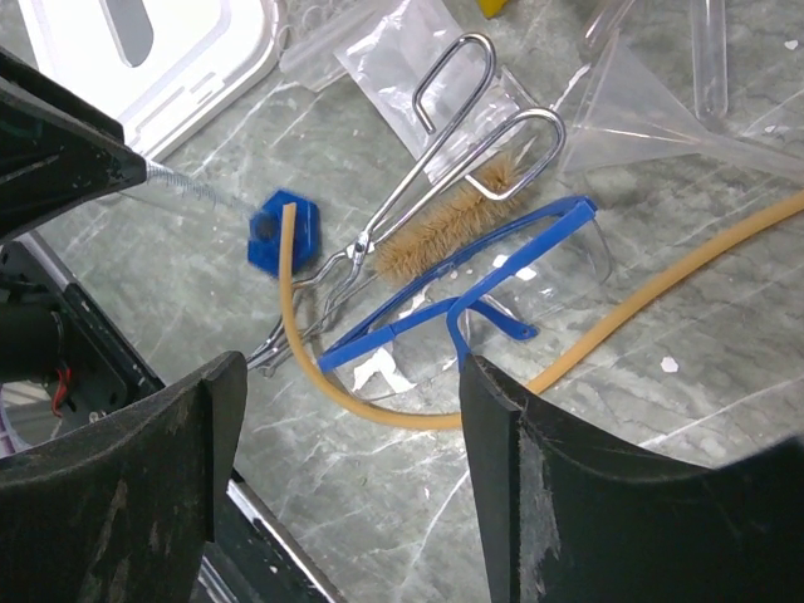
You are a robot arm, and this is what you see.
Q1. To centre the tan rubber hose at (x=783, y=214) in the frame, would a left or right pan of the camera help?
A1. right

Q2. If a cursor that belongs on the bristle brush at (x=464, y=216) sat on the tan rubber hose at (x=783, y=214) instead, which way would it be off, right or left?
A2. right

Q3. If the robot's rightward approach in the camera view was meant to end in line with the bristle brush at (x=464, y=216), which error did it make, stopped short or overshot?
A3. stopped short

